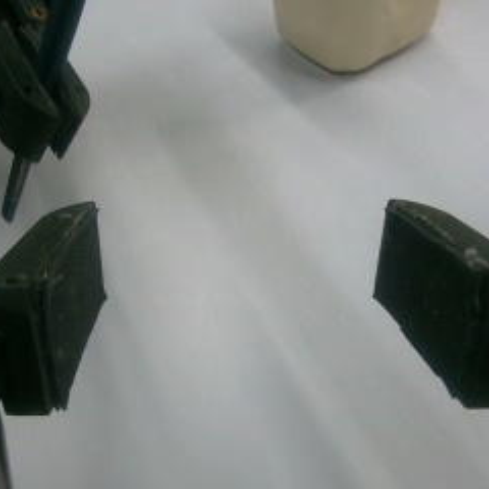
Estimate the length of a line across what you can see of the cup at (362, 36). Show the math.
Physical size ≈ 8.6 cm
Opposite edges: (282, 36), (422, 36)
Apparent size = 422 - 282 = 140 px
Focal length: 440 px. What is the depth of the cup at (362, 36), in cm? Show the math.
Distance = focal length * physical size / apparent size = 440 * 8.6 / 140 = 27.0 cm
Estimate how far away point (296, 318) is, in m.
0.190
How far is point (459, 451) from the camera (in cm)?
15.0
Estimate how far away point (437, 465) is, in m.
0.149
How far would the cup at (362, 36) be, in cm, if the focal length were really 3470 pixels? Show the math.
Distance = focal length * physical size / apparent size = 3470 * 8.6 / 140 = 213.2 cm
